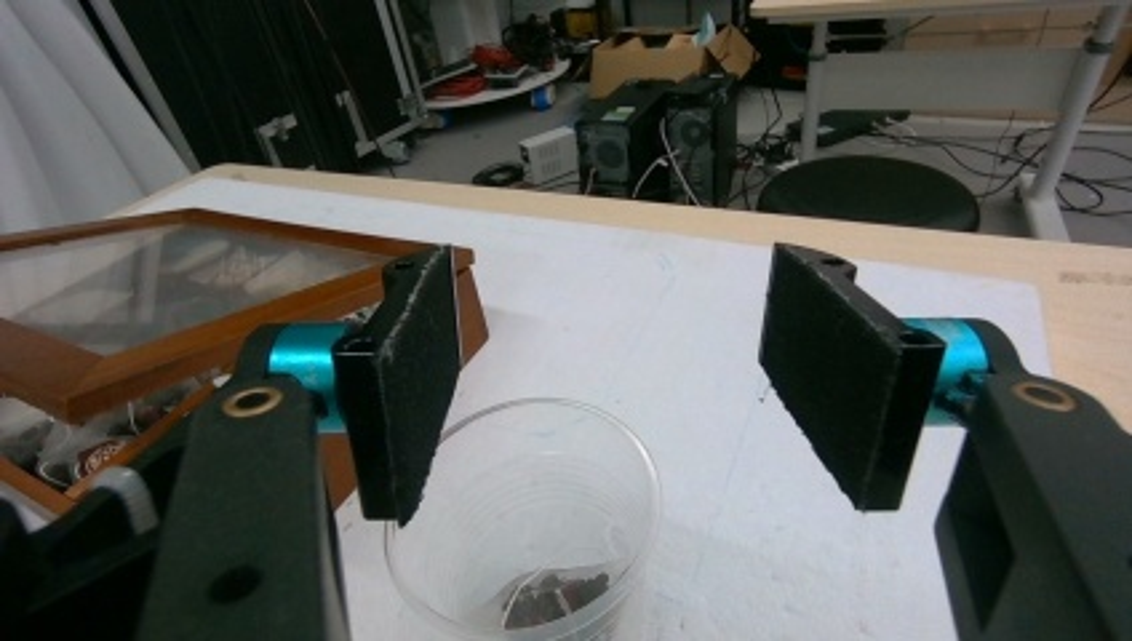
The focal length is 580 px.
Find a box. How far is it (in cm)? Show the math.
Position in the image: (639, 54)
Endpoints: (594, 67), (747, 44)
Apparent size = sqrt((747 - 594)**2 + (67 - 44)**2) = 155 px
Physical size ~ 64.1 cm
Distance = focal length * physical size / apparent size = 580 * 64.1 / 155 = 239.9 cm
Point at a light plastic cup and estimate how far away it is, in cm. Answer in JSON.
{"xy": [535, 519], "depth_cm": 18.5}
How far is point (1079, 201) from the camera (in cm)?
158.4
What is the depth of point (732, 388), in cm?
29.2
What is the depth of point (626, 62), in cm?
241.6
